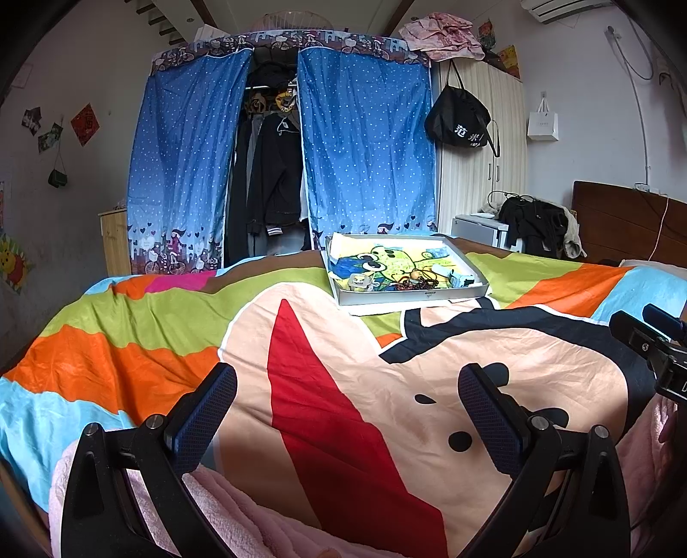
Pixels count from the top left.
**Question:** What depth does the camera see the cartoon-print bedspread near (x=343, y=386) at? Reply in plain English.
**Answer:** Seen from the camera, the cartoon-print bedspread near (x=343, y=386) lies at a depth of 369 mm.

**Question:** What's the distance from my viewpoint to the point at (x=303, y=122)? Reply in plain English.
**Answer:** The point at (x=303, y=122) is at a depth of 1030 mm.

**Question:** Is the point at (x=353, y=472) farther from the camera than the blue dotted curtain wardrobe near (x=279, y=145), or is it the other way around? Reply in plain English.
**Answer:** Between the point at (x=353, y=472) and the blue dotted curtain wardrobe near (x=279, y=145), the more distant from the lens is the blue dotted curtain wardrobe near (x=279, y=145).

